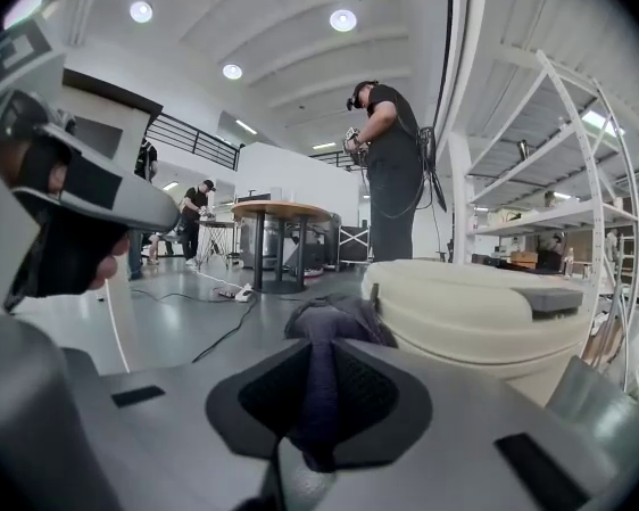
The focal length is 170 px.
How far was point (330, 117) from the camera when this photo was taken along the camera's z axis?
5.710 meters

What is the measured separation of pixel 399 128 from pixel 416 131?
125 millimetres

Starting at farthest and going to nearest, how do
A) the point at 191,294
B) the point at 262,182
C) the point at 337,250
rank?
the point at 262,182 → the point at 337,250 → the point at 191,294

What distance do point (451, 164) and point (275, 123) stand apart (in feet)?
22.429

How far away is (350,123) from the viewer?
5.924 m

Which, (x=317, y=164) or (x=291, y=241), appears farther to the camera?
(x=317, y=164)

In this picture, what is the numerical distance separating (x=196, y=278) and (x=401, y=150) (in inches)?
88.87

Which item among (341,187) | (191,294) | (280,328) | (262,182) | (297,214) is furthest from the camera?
(262,182)

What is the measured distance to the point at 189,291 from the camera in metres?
1.227

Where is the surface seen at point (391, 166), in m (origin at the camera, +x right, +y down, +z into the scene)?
(0.400, -0.491, 0.845)

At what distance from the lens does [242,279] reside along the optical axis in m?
1.885

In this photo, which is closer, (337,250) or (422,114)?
(337,250)

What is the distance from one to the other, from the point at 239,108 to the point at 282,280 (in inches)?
256.53

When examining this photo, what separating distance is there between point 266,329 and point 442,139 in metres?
3.882

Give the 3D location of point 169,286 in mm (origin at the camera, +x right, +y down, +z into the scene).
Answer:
(-1390, 289, 1287)

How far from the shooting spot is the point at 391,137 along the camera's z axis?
82.0cm

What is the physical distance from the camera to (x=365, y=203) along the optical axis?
573.6 cm

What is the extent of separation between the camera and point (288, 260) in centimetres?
233.7

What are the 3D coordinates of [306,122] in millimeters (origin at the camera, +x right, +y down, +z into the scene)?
(-542, -5518, 6038)

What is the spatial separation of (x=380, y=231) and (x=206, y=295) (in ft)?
4.453

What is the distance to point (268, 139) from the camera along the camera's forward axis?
6.237 metres

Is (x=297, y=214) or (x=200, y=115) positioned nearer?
(x=297, y=214)

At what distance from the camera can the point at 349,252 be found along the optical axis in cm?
278.3
